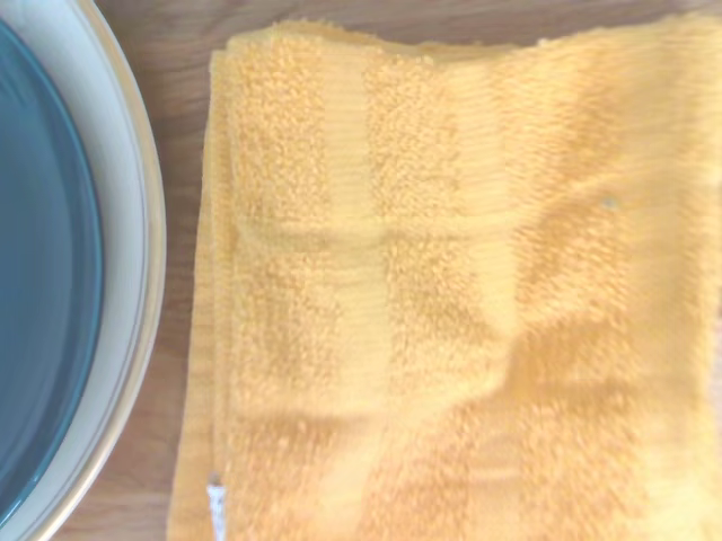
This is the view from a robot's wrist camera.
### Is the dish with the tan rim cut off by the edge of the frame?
Yes, only its right side is in view.

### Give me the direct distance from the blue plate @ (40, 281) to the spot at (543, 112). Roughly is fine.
around 16cm

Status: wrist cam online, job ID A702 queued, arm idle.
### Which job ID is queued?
Job ID A702

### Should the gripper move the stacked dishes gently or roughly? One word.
Gently

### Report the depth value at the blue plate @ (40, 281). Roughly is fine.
around 21cm

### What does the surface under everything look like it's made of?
It looks like wood, going by the grain.

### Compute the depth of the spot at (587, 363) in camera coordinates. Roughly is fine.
around 19cm

